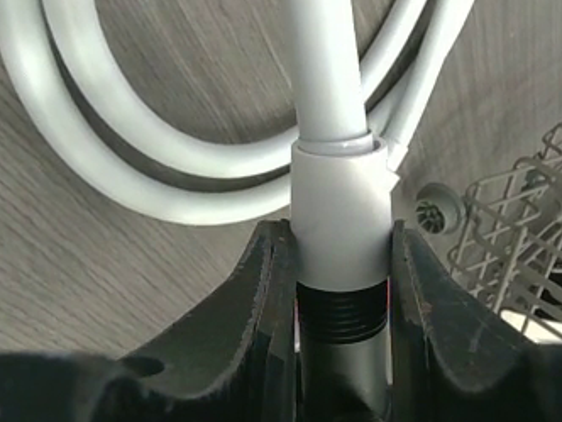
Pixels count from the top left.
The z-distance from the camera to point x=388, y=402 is 0.150 m.
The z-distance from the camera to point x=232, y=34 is 0.263 m.
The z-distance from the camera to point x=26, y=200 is 0.239 m.
